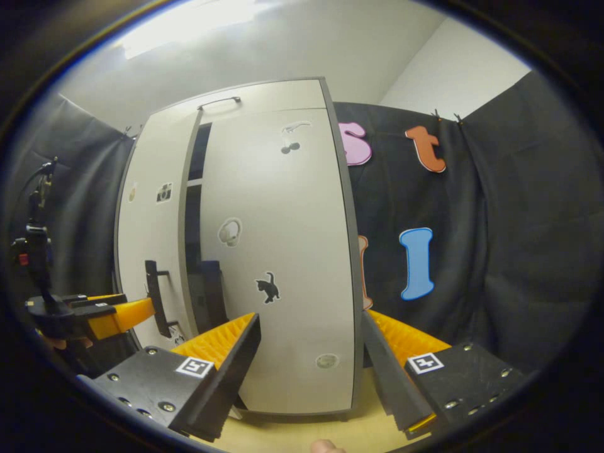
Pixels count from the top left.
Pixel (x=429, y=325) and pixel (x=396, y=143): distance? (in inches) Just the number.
36.3
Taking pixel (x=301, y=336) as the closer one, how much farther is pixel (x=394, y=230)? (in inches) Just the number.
15.5
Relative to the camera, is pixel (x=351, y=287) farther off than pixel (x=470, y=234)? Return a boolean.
False
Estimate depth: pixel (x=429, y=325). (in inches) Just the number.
26.5
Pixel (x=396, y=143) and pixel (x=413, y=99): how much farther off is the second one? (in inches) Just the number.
15.6
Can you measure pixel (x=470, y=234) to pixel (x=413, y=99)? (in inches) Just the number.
50.4
